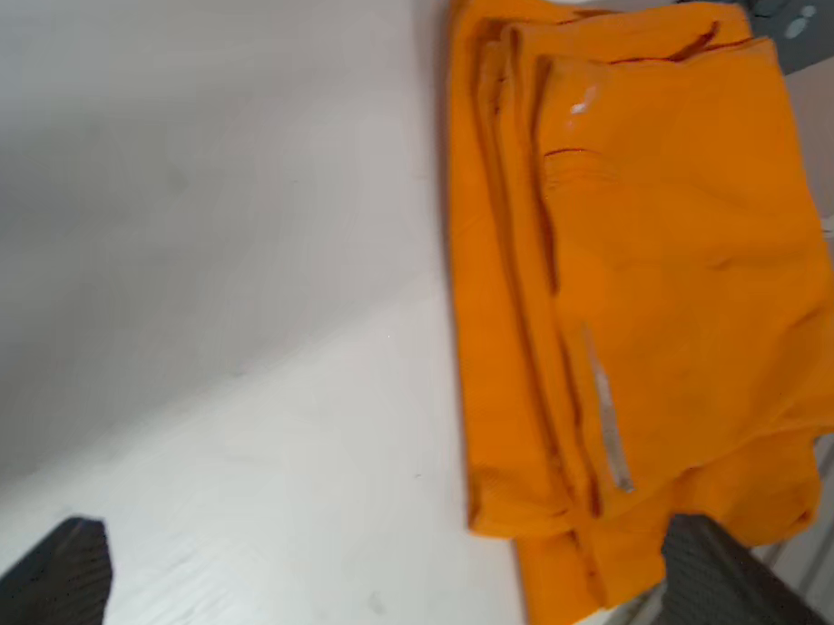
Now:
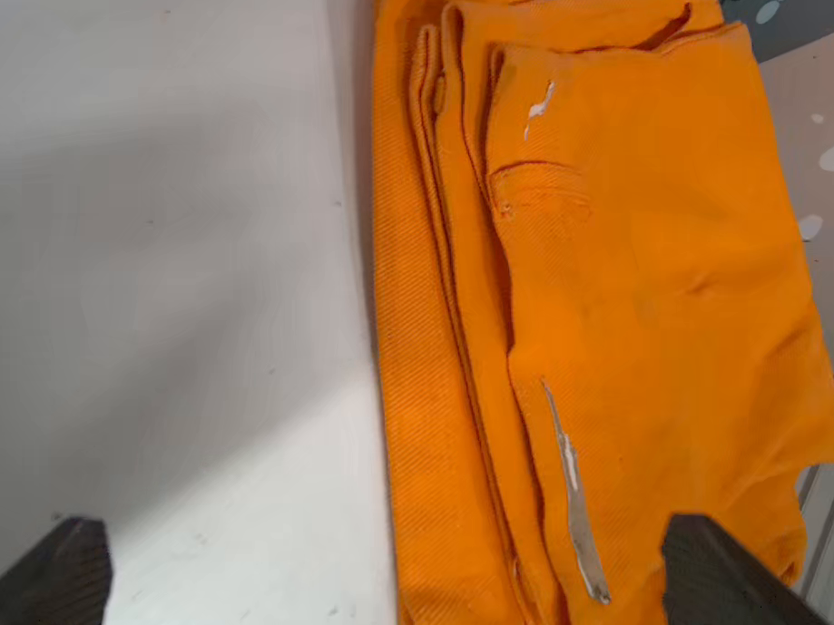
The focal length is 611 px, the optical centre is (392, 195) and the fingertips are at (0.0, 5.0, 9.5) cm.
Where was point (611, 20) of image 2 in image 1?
[645, 36]
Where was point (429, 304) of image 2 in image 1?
[491, 255]
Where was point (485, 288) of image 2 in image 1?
[535, 247]
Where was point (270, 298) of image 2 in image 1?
[369, 245]
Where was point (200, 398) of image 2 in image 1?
[324, 308]
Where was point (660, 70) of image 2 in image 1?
[688, 78]
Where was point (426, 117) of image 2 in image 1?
[490, 112]
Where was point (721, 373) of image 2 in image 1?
[739, 336]
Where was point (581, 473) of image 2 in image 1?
[611, 394]
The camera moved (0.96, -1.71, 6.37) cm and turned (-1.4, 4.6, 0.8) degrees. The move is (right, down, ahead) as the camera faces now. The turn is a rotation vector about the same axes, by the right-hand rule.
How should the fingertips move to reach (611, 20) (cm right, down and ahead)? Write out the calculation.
Match in image 1: (645, 36)
Lens distortion: small
With the camera's turn undone = (645, 36) rotated by (1.4, -4.6, -0.8) degrees = (588, 22)
Disparity in x = 588 - 611 = -23 px
Pixels from centre = 588 - 392 = 196 px
Depth = (focal length * move right - pixels from centre * move ahead) / disparity = (611 * 0.96 - 196 * 6.37) / (-23) = (586.56 - 1248.52) / (-23) = -661.96 / (-23) = 28.8 cm
Right of the camera ≈ 10.3 cm
Down from the camera ≈ -7.7 cm
Offset = (right, down, depth) - fingertips = (10.3, -7.7, 28.8) - (0.0, 5.0, 9.5) = (10.3, -12.7, 19.3) cm
Between the fingers? no
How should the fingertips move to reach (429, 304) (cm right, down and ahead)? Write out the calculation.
Match in image 1: (491, 255)
Lens distortion: small
With the camera's turn undone = (491, 255) rotated by (1.4, -4.6, -0.8) degrees = (442, 238)
Disparity in y = 238 - 304 = -66 px
Pixels from centre = 238 - 195 = 43 px
Depth = (focal length * move down - pixels from centre * move ahead) / disparity = (611 * (-1.71) - 43 * 6.37) / (-66) = (-1044.81 - 273.91) / (-66) = -1318.72 / (-66) = 20.0 cm
Right of the camera ≈ 1.2 cm
Down from the camera ≈ 3.3 cm
Offset = (right, down, depth) - fingertips = (1.2, 3.3, 20.0) - (0.0, 5.0, 9.5) = (1.2, -1.7, 10.5) cm
Between the fingers? no
